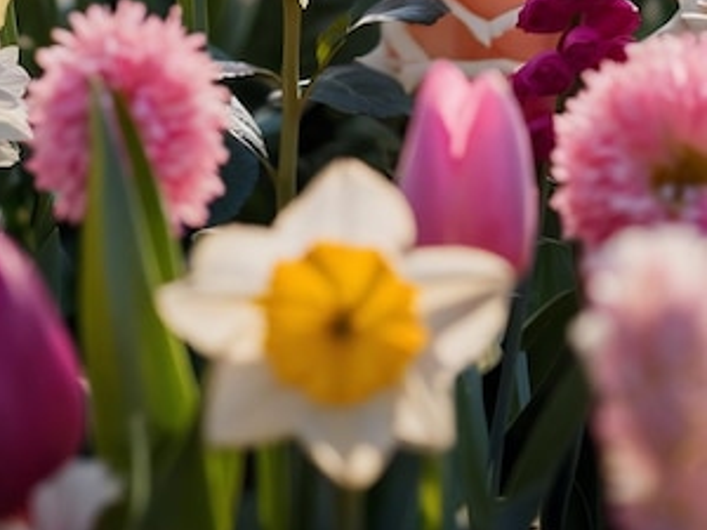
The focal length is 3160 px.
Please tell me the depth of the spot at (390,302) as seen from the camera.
Looks like 76.8 cm.
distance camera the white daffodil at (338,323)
76.7 cm, roughly.
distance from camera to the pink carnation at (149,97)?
The camera is 82.9 cm from the pink carnation at (149,97).
